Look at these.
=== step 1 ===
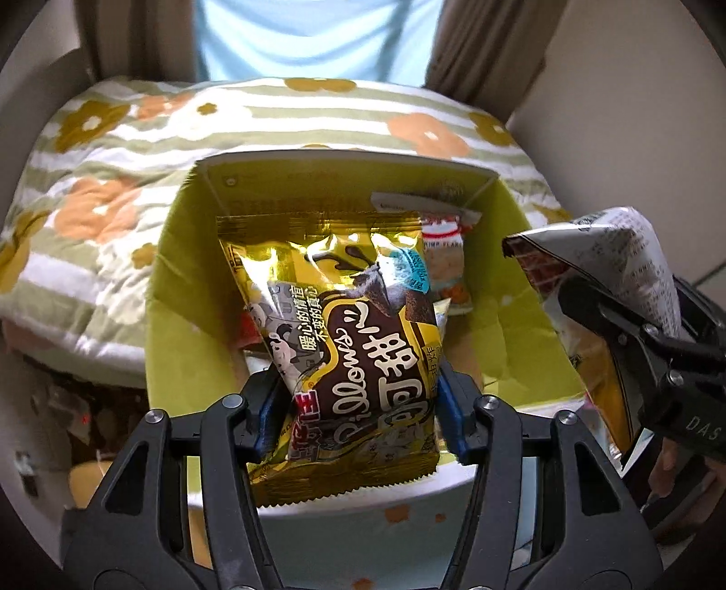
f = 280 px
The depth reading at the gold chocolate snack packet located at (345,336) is 9.3 centimetres.
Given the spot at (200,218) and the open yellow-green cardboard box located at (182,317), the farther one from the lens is the spot at (200,218).
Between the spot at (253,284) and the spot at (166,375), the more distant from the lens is the spot at (166,375).
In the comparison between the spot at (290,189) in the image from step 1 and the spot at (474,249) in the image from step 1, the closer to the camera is the spot at (290,189) in the image from step 1.
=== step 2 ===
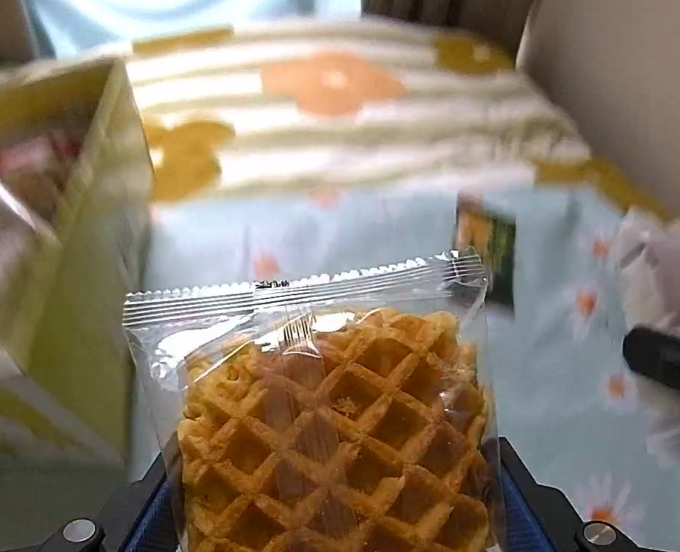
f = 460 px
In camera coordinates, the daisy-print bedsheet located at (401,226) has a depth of 40.2 centimetres.
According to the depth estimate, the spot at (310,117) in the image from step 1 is 78.7 centimetres from the camera.
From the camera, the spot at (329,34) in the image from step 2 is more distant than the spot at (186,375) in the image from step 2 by 100.8 centimetres.
